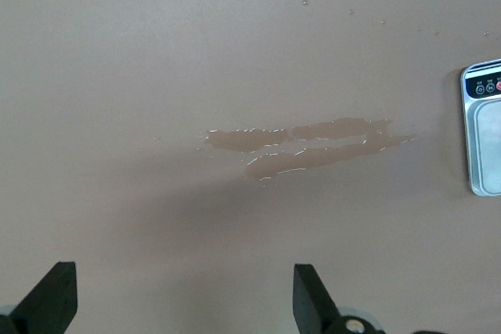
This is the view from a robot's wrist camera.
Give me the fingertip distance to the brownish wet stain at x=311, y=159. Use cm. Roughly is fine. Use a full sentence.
The Euclidean distance from the gripper fingertips to the brownish wet stain at x=311, y=159 is 44 centimeters.
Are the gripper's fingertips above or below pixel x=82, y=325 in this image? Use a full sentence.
In the image, the gripper's fingertips are above pixel x=82, y=325.
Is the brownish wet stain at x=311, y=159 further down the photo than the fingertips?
No.
